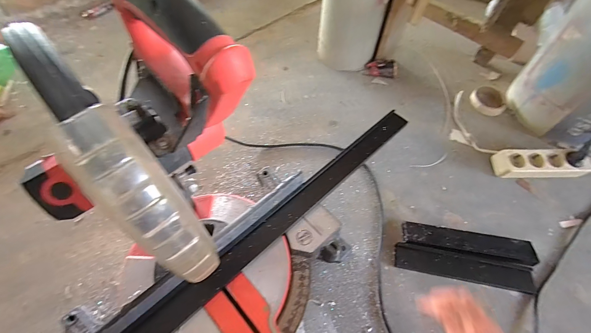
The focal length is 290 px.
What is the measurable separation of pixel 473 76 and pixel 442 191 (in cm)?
44.4

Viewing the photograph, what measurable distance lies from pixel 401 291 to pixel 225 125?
0.531 meters

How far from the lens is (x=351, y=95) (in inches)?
30.94

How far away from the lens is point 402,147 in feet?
2.331

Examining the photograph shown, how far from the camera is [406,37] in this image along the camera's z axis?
0.924 meters

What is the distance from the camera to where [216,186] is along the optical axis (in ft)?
2.056

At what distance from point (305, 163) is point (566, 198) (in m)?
0.586

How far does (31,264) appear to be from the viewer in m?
0.520

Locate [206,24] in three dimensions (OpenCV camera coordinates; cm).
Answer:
(-5.8, -9.3, 18.6)

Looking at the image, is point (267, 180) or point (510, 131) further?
point (510, 131)

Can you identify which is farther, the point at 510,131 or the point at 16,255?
the point at 510,131

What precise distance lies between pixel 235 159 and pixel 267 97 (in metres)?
0.214

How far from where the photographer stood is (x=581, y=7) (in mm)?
586

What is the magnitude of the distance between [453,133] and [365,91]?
25.3 centimetres

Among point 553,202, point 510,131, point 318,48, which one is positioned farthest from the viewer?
point 318,48

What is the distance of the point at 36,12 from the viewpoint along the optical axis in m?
0.841

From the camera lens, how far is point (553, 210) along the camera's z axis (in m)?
0.622

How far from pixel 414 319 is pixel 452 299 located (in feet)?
0.468

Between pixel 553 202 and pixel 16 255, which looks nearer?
pixel 16 255

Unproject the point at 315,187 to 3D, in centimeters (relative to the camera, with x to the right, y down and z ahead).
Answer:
(3.8, 3.9, 53.7)

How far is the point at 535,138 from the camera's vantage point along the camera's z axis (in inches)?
28.44

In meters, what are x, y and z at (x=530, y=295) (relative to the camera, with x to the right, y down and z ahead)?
(0.426, 0.234, 0.516)

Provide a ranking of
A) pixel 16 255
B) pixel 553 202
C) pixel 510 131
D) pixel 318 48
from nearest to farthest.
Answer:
pixel 16 255
pixel 553 202
pixel 510 131
pixel 318 48
